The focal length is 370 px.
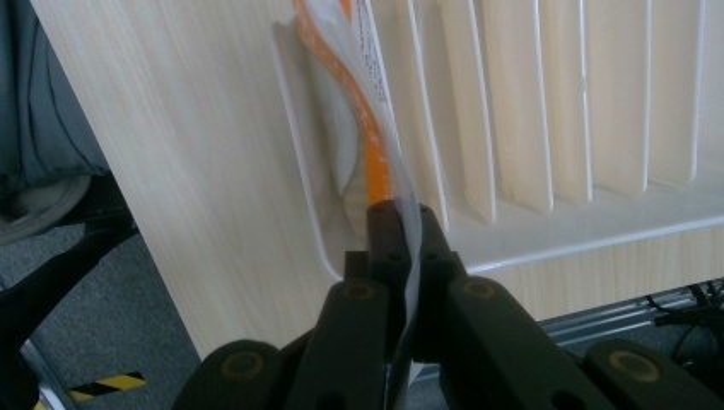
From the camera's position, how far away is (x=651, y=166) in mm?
203

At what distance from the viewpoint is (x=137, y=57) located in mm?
230

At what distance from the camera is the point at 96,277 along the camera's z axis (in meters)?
0.980

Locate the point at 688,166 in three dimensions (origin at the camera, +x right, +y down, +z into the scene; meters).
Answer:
(0.172, -0.021, 0.193)

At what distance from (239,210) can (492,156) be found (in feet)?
0.571

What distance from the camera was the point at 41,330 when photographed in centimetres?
102.5

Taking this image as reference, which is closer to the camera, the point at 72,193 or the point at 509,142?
the point at 509,142

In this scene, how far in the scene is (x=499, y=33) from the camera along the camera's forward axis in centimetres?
20.2

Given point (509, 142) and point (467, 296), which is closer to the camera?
point (467, 296)

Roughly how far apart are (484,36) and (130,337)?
120.2 cm

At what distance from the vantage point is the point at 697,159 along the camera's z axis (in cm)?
20.6

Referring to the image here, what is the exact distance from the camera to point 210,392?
51 millimetres

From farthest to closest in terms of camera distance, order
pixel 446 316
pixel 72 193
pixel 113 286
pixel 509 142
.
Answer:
pixel 113 286 → pixel 72 193 → pixel 509 142 → pixel 446 316

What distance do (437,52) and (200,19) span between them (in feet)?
0.478

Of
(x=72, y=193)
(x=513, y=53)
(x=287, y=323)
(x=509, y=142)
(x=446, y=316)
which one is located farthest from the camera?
(x=72, y=193)

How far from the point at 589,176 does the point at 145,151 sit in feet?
0.901

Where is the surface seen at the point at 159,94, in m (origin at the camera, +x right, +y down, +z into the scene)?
(-0.129, -0.072, 0.237)

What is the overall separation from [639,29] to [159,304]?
114.8cm

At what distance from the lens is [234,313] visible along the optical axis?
0.284 m

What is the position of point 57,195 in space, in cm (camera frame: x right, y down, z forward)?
(-33.2, -1.1, 40.2)

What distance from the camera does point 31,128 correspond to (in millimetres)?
311

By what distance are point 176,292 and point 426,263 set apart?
0.255 metres

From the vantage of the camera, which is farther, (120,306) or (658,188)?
(120,306)
